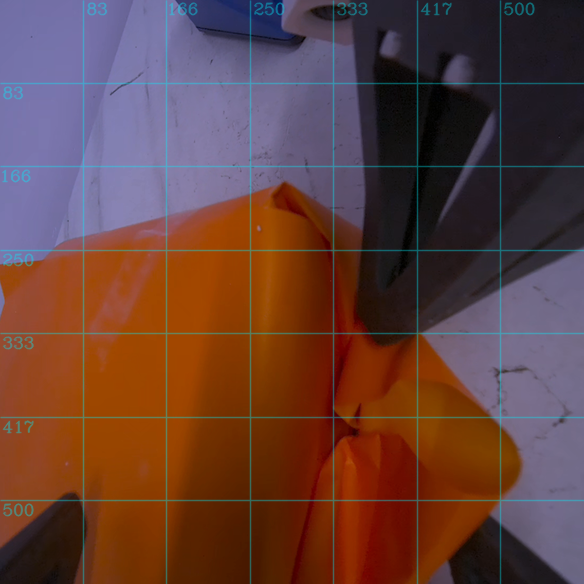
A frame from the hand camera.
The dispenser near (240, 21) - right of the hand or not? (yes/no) No
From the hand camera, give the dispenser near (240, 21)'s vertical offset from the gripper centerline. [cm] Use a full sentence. To line the gripper up with the dispenser near (240, 21) in its own frame, it must move 15.0 centimeters up.
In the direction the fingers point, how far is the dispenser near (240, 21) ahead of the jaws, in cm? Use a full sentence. The approach depth from the fingertips to the dispenser near (240, 21) is about 26.7 centimeters.
